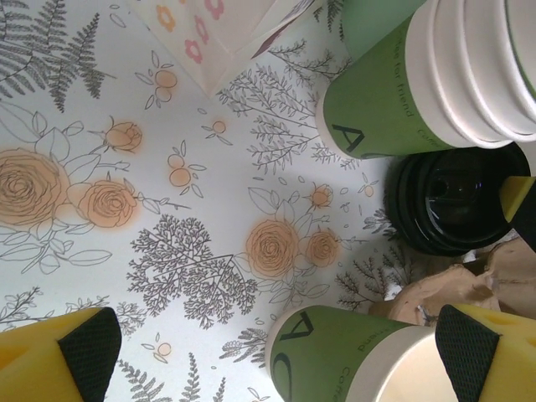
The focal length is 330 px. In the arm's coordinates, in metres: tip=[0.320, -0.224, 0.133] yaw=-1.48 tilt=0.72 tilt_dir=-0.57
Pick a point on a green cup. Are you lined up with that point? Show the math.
Green cup: at (328, 355)
Spot straight below the gripper: (183, 276)
Error right in the picture ≈ 0.053 m
Error up in the picture ≈ -0.034 m
Picture right, in the arm's axes = (cos(yaw), sin(yaw)) = (cos(-1.48), sin(-1.48)) = (0.091, -0.996)
Picture up, in the arm's axes = (-sin(yaw), cos(yaw)) = (0.996, 0.091)
Move = error right × picture right + error up × picture up = 0.053 × (0.091, -0.996) + (-0.034) × (0.996, 0.091) = (-0.029, -0.056) m
Goal = tip + move = (0.320, -0.224) + (-0.029, -0.056) = (0.291, -0.280) m
Distance to move = √((-0.029)² + (-0.056)²) = 0.063 m
Lined up (within 0.02 m)? 0.063 ≥ 0.02, so no
